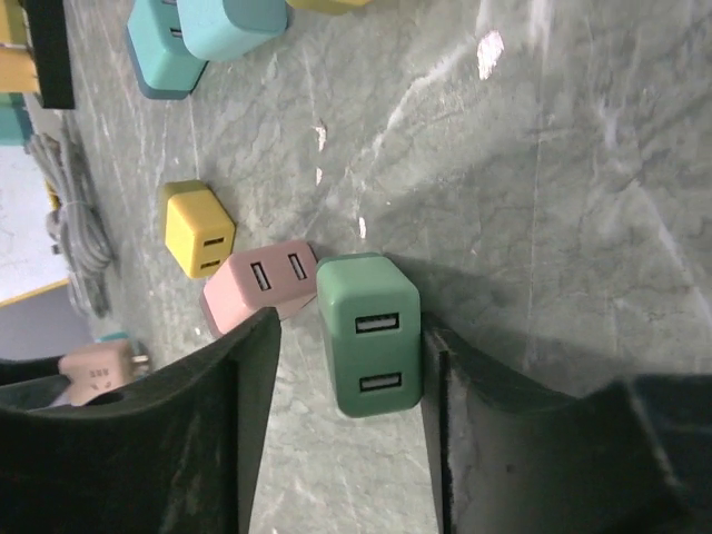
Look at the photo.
Prompt: Is the yellow plug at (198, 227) left or right of the fingertips from this viewpoint?
A. right B. left
Response: B

Prompt: So, are my fingers currently left of the pale pink cube socket adapter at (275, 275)?
A. No B. Yes
Response: A

Prompt: Is 6 inches of forward travel too little to carry the fingertips to the point where they line up with the yellow plug?
A. Yes B. No
Response: B

